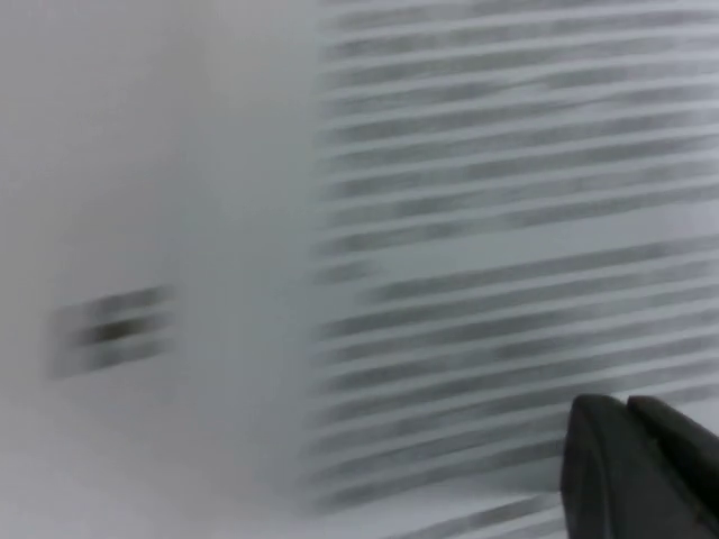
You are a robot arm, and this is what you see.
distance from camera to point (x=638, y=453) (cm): 9.0
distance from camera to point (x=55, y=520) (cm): 13.6
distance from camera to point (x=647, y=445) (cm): 9.3
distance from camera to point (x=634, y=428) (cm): 9.7
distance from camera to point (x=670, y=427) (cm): 9.8
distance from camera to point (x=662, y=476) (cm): 8.4
